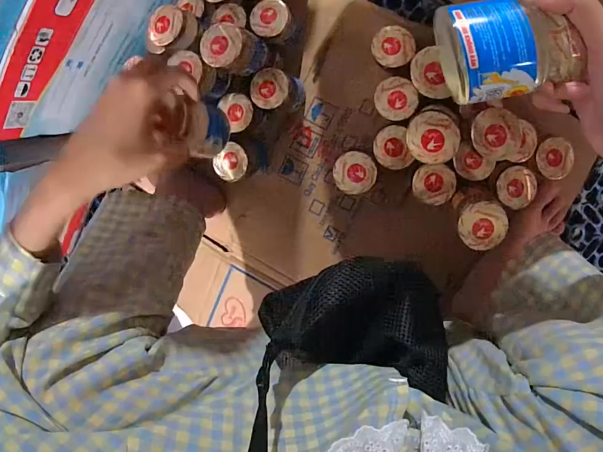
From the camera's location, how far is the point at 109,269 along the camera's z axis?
0.321 metres

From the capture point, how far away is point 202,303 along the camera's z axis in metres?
0.610

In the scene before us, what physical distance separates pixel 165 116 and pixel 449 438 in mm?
308

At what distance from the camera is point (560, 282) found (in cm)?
27.3

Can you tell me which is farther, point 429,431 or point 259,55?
point 259,55

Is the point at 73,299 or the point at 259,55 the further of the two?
the point at 259,55

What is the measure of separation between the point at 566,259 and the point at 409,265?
148 mm

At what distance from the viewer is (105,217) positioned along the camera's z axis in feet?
1.354

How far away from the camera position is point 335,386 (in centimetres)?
30.6

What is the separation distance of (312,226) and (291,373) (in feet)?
0.781

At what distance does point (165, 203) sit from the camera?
1.441ft

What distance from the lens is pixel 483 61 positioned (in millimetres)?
140

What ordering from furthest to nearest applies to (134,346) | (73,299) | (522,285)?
(522,285) → (73,299) → (134,346)

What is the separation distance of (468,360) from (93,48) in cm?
53.0

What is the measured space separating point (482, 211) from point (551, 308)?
0.112 m

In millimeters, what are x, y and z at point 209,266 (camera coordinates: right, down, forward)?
(-146, 66, 589)

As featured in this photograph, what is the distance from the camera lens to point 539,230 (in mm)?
408

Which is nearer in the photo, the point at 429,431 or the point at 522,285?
the point at 429,431

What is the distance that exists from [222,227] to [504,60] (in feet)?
1.541

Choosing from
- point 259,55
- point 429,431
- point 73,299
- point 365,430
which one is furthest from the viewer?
point 259,55

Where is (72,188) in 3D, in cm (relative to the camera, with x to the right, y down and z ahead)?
(-16.8, -2.3, 24.0)

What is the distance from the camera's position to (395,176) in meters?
0.470

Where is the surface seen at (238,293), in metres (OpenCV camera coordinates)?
(-0.098, 0.104, 0.574)
